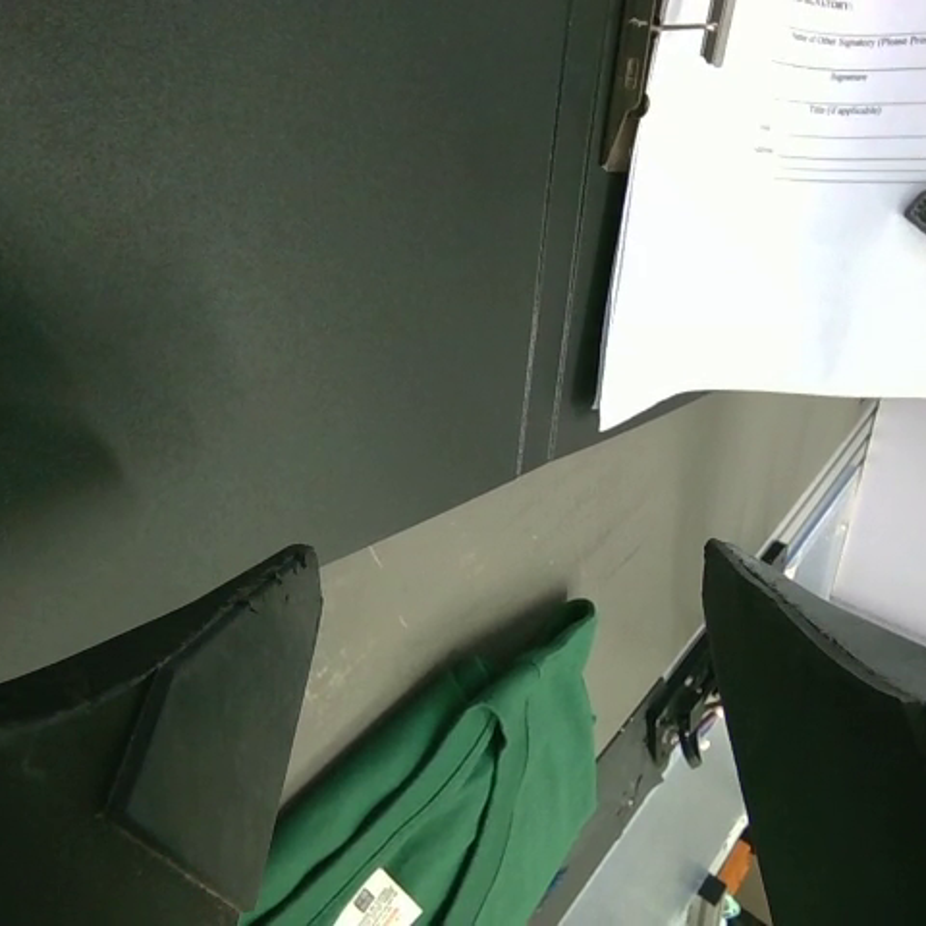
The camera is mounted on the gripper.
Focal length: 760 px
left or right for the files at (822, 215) right
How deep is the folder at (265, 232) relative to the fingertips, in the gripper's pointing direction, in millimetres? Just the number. 61
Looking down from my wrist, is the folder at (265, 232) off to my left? yes
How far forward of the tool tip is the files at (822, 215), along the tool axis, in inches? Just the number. 8
